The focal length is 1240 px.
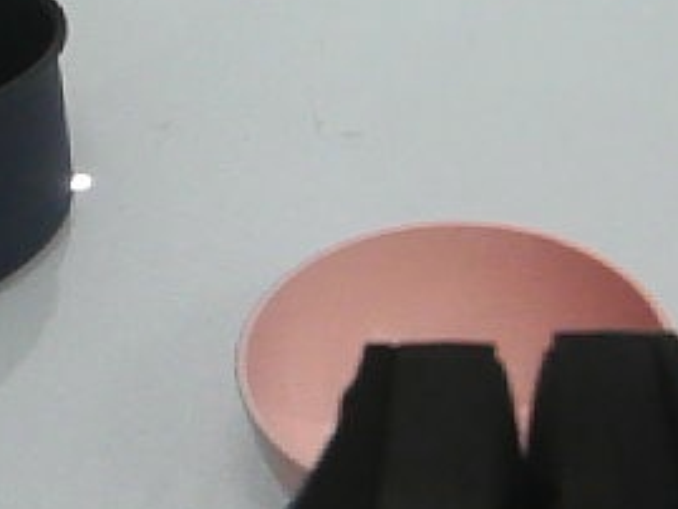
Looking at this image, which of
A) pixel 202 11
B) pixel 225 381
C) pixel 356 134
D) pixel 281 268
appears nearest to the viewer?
pixel 225 381

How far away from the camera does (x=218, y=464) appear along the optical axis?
434mm

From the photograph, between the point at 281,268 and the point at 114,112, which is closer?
the point at 281,268

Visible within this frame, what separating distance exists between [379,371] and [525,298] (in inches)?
13.56

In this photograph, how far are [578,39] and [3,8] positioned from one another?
0.32 m

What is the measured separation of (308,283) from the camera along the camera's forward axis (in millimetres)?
422

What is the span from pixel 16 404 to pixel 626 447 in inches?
15.43

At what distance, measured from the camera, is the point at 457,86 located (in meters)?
0.66

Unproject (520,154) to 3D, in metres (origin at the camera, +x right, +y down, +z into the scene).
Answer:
(0.088, -0.048, 0.600)

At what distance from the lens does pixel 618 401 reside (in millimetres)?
103

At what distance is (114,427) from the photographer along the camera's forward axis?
1.485ft

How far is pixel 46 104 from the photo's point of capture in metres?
0.50

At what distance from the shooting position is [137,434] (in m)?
0.45

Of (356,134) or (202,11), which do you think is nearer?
(356,134)

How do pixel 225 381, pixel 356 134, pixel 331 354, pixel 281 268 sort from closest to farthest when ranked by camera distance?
pixel 331 354, pixel 225 381, pixel 281 268, pixel 356 134

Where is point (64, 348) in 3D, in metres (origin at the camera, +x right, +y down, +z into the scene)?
(-0.101, 0.034, 0.489)

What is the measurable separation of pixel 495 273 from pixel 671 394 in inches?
13.65

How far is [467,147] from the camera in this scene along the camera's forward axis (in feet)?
2.00

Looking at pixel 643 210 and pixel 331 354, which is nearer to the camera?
pixel 331 354

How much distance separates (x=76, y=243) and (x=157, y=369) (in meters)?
0.09

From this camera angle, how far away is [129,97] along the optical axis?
66.0 cm

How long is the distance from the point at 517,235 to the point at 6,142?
0.642 ft

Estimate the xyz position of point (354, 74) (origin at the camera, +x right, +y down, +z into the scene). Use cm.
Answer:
(0.8, -9.8, 68.0)
